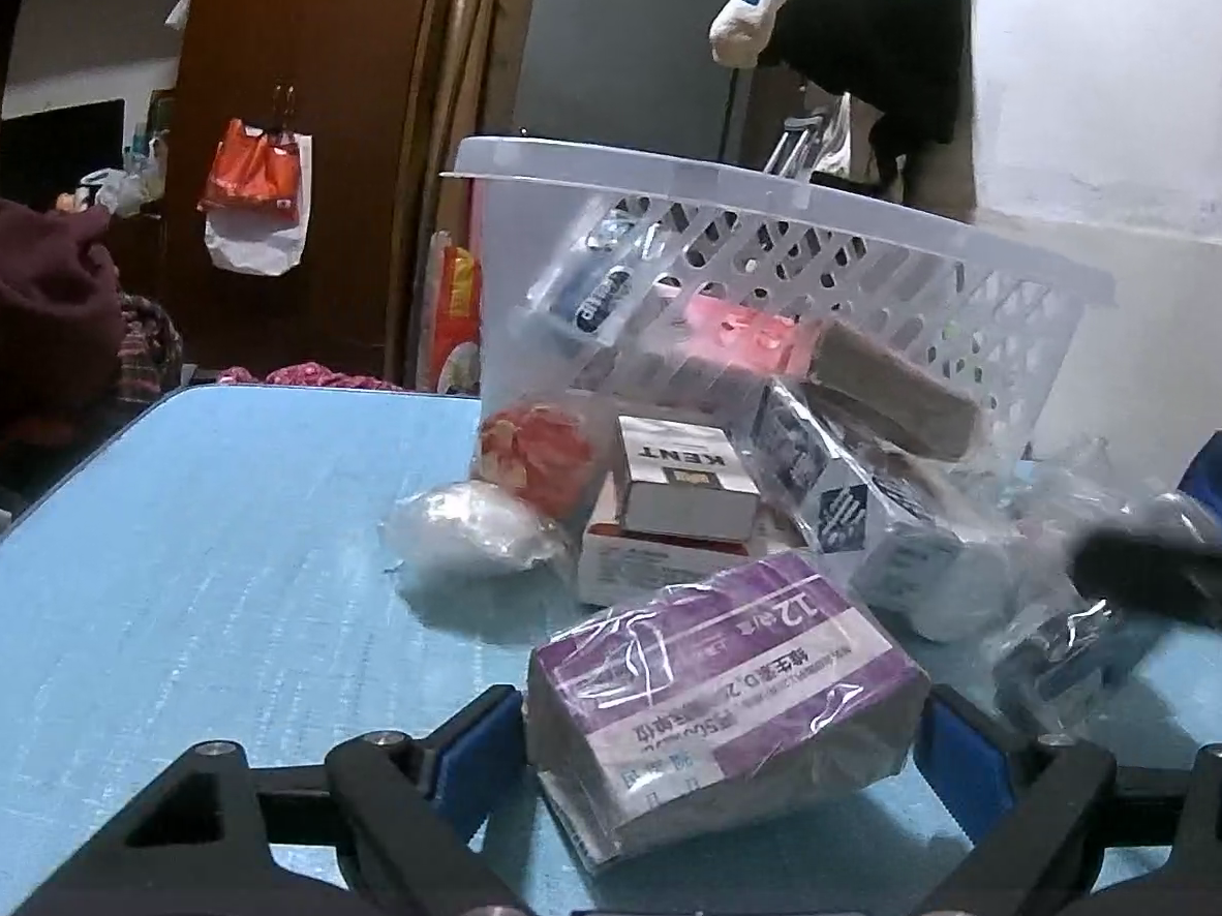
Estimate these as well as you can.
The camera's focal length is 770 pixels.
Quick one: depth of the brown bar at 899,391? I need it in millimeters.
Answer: about 230mm
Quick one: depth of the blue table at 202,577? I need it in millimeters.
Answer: about 191mm
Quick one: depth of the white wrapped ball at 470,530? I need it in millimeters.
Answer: about 201mm
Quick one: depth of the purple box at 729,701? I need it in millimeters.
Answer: about 129mm
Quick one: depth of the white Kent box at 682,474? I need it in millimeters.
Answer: about 212mm
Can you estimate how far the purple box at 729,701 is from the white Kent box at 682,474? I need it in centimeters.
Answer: about 9.4cm
